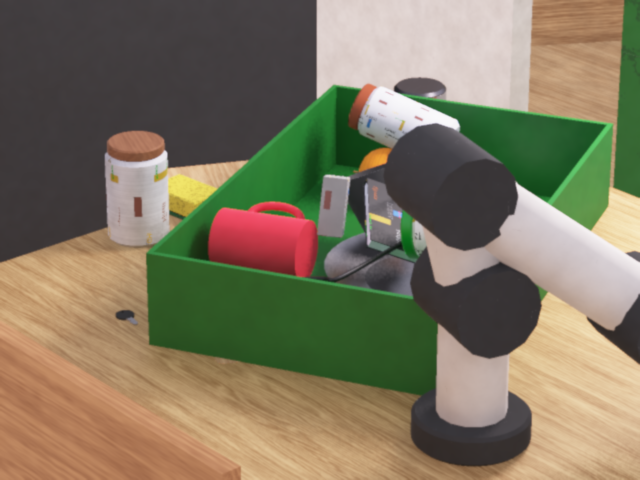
depth excess of pixel 557,118 over pixel 418,428 = 2 feet
the mug near 264,240 camera distance = 9 feet
the box near 333,206 z distance from camera = 9 feet
viewer distance to pixel 373,340 = 8 feet
